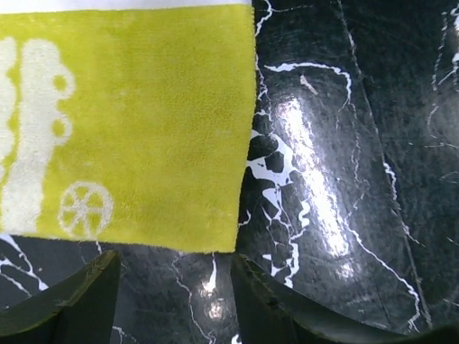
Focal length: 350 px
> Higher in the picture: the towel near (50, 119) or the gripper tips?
In the picture, the towel near (50, 119) appears higher than the gripper tips.
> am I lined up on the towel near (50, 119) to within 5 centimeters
No
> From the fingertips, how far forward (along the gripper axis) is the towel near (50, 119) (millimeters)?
About 67 millimeters, forward only.
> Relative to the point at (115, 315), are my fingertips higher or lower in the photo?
In the photo, the fingertips appear higher than the point at (115, 315).
